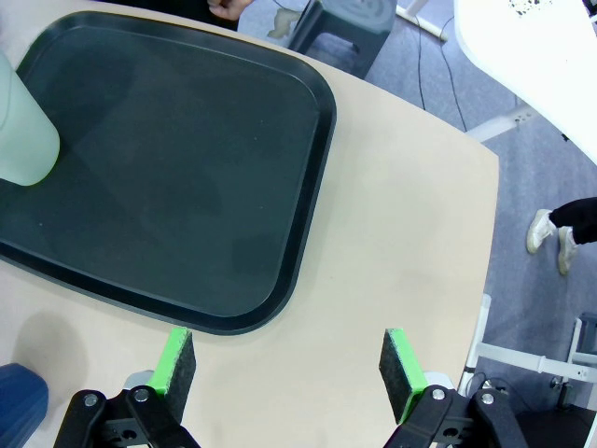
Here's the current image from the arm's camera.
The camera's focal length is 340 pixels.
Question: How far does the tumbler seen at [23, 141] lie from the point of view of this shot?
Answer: 18.7 cm.

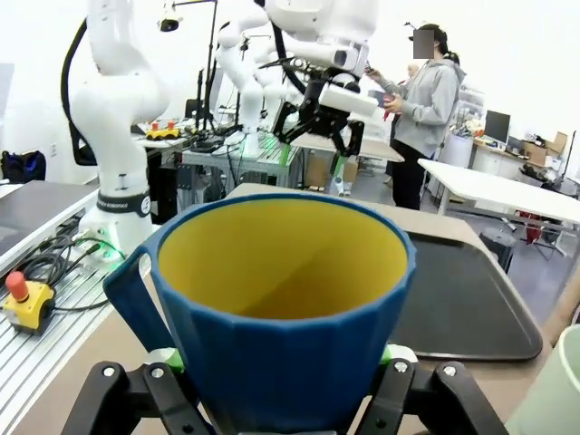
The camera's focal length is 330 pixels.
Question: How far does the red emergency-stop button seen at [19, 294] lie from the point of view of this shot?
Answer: 39.9 cm.

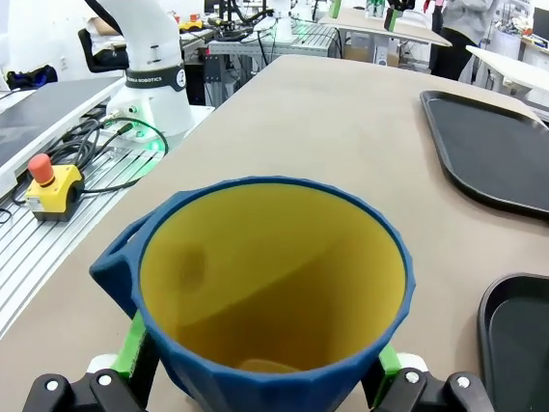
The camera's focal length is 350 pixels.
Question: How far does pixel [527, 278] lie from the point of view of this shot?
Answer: 21.5 cm.

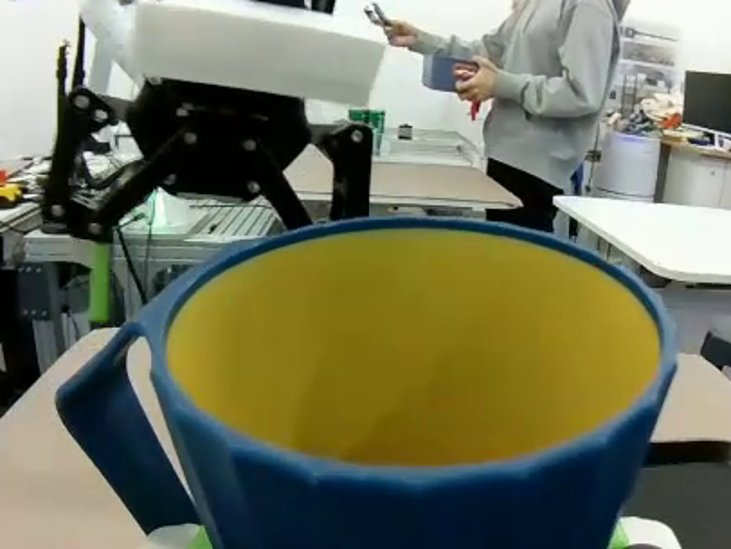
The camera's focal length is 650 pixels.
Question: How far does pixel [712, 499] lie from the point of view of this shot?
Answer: 35.5 cm.

